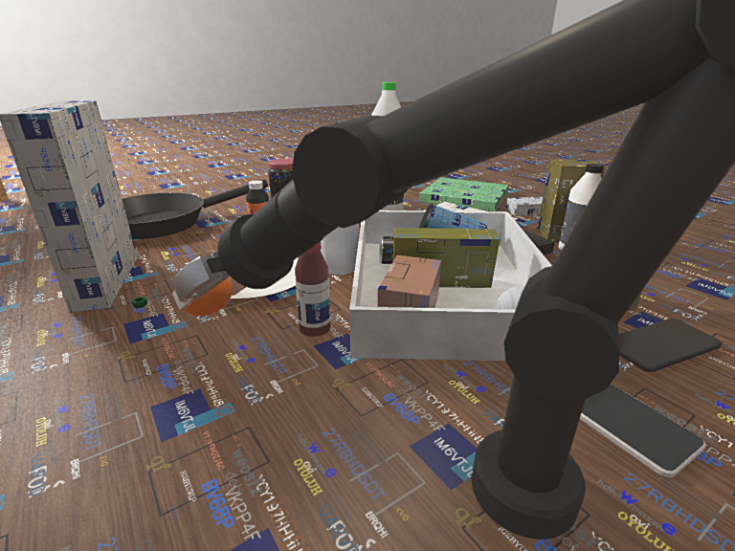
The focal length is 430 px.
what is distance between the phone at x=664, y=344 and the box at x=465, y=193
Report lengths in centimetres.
69.8
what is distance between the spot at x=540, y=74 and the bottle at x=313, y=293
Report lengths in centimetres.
41.1
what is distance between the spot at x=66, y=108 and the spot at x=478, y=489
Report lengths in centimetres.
71.4
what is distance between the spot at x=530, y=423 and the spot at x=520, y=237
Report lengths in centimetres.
51.7
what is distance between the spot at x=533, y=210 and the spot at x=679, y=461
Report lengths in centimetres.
77.5
